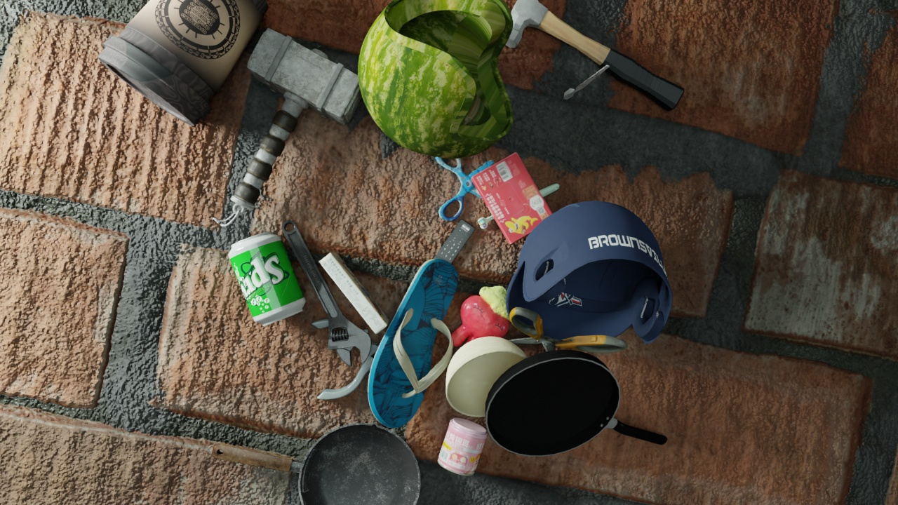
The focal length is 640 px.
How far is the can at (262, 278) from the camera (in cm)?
105.0
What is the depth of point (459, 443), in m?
1.052
